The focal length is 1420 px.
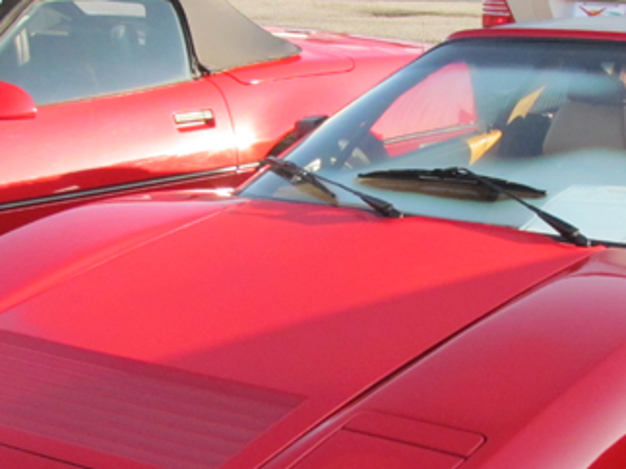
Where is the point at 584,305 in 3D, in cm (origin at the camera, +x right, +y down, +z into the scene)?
(48, 12, 247)

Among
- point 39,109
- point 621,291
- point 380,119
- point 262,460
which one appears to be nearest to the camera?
point 262,460

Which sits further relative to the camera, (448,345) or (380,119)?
(380,119)

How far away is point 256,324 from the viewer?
2536 millimetres

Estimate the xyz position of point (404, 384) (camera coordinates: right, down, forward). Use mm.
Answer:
(147, 242, 2273)

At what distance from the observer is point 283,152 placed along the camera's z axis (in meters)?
3.51

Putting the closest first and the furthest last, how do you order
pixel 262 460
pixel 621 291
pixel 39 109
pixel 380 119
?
pixel 262 460 → pixel 621 291 → pixel 380 119 → pixel 39 109

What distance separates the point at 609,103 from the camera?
317cm

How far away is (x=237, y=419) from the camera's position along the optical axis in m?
2.24

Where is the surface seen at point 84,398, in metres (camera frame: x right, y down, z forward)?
(-0.38, 0.27, 2.36)

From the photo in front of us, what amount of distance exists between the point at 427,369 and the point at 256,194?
1099 mm

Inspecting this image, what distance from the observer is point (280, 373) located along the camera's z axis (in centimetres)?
236

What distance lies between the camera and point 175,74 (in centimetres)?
524

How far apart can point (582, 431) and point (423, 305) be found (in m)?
0.51

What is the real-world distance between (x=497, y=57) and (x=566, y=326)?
1.22 m

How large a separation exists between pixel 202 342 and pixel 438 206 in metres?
0.77

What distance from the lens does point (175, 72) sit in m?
5.25

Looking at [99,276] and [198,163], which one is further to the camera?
[198,163]

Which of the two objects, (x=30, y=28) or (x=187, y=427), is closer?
(x=187, y=427)

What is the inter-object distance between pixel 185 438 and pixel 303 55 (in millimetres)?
3756

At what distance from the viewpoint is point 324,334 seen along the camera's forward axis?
2.47 meters

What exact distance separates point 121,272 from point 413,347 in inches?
28.7

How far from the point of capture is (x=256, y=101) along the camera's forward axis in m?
5.35
